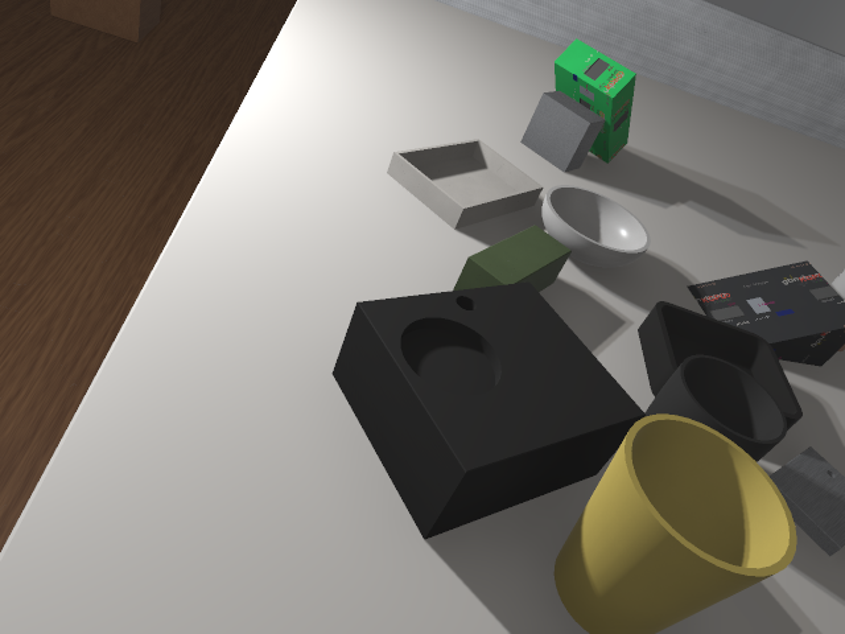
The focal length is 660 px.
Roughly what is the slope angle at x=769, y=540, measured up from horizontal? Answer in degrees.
83
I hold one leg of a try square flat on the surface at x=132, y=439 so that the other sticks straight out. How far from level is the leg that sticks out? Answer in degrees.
90
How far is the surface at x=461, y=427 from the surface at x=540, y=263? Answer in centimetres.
19.8
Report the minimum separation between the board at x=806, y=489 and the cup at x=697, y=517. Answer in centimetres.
12.5
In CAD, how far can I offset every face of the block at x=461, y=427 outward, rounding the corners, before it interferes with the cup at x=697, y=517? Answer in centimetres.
2.0
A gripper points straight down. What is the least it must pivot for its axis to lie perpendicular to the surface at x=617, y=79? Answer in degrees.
44
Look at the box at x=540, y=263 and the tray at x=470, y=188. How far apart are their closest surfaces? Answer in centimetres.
4.7
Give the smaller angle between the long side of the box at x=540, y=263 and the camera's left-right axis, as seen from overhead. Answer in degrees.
50
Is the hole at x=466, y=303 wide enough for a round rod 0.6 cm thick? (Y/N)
Y.
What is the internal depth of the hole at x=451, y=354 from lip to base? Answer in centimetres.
0.8
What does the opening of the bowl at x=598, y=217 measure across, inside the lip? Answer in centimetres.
8.5
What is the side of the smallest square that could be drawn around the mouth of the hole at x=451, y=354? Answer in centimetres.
5.2
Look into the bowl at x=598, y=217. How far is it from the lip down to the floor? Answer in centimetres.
3.1
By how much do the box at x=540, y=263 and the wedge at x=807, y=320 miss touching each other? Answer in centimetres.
14.2
